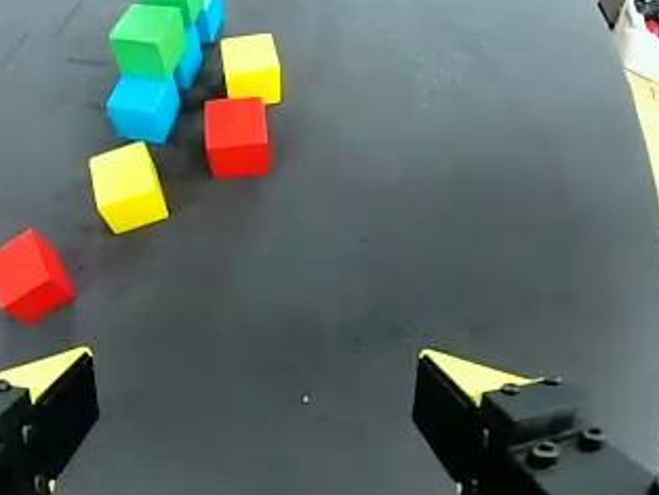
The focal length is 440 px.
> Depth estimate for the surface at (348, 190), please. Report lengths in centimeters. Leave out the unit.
23.5
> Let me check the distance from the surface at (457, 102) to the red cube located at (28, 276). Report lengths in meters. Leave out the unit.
0.264
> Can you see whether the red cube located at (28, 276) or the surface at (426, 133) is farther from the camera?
surface at (426, 133)
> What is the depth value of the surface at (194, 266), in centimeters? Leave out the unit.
21.0
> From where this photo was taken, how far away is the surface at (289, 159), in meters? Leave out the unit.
0.239
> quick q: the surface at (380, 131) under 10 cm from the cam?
no
